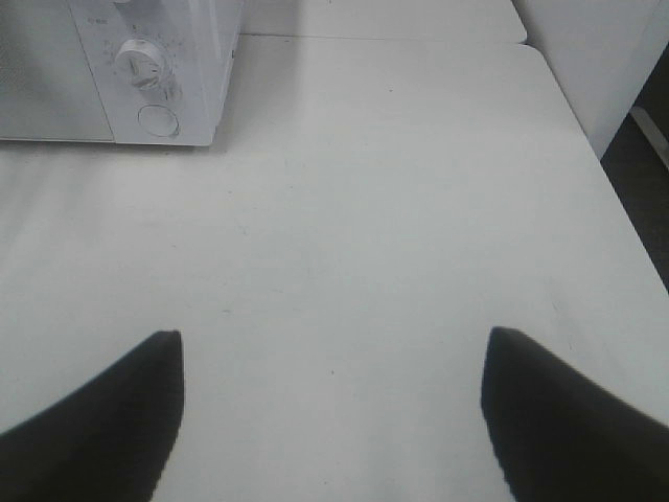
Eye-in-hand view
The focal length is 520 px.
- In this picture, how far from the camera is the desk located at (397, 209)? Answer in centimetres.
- 48.5 centimetres
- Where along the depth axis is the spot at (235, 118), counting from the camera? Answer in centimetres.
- 56.5 centimetres
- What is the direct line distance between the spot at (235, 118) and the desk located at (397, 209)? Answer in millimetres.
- 210 millimetres
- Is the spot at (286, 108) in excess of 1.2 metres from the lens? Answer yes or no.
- No
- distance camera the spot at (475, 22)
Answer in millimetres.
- 725 millimetres
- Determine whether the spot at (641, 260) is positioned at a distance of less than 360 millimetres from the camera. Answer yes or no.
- No
